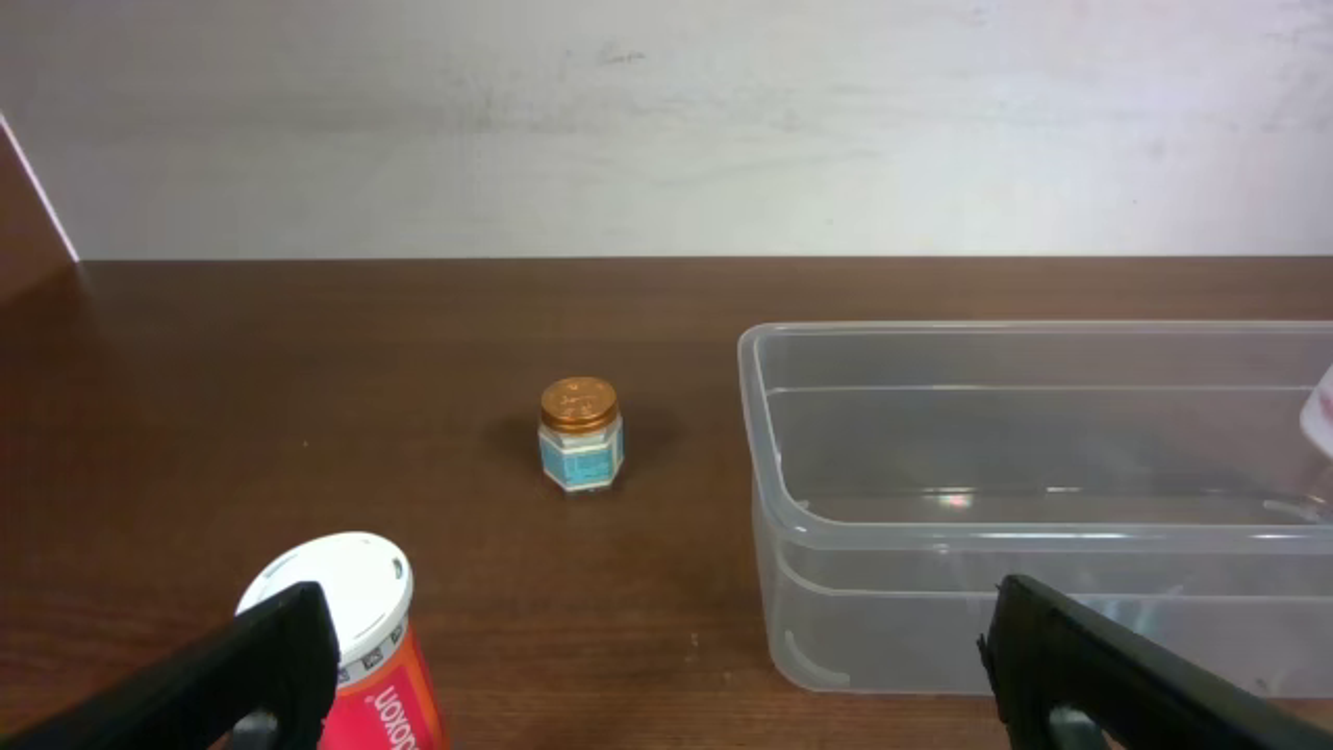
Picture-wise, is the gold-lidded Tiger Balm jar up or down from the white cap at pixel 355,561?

up

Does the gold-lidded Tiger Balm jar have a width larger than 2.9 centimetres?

yes

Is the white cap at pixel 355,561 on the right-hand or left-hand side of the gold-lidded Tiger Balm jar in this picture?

left

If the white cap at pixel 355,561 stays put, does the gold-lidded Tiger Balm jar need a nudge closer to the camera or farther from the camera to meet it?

closer

